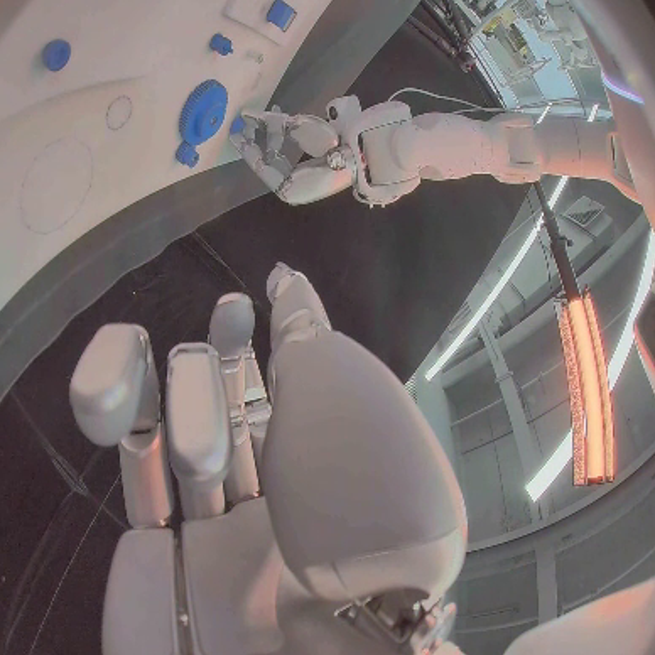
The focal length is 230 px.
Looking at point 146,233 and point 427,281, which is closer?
point 146,233

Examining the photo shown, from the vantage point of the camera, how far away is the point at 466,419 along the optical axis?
2602 millimetres

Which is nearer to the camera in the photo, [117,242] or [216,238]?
[117,242]

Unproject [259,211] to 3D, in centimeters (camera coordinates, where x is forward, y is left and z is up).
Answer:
(101.6, 31.5, 44.9)

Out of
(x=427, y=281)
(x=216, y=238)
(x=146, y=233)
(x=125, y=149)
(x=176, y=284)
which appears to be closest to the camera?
(x=125, y=149)

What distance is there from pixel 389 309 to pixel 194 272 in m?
1.043

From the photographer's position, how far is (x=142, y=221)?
0.708ft

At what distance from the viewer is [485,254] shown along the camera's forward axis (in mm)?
1233

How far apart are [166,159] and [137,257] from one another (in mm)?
130

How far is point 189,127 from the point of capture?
16.9 centimetres

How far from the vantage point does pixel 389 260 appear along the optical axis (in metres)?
1.205

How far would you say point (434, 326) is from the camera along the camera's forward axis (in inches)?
55.99

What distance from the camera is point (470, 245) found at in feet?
3.941

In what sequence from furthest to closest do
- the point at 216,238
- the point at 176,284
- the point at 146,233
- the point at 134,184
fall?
the point at 216,238, the point at 176,284, the point at 146,233, the point at 134,184

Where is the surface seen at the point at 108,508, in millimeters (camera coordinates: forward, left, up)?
(351, 591, -388)

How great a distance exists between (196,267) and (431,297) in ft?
4.167

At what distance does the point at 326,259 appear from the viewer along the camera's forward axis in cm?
116.7

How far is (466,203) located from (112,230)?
1.446m

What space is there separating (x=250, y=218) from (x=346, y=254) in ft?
1.640

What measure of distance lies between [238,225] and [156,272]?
0.447 m

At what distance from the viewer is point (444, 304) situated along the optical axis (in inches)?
53.28

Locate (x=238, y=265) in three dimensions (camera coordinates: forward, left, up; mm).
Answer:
(1093, 443, 258)
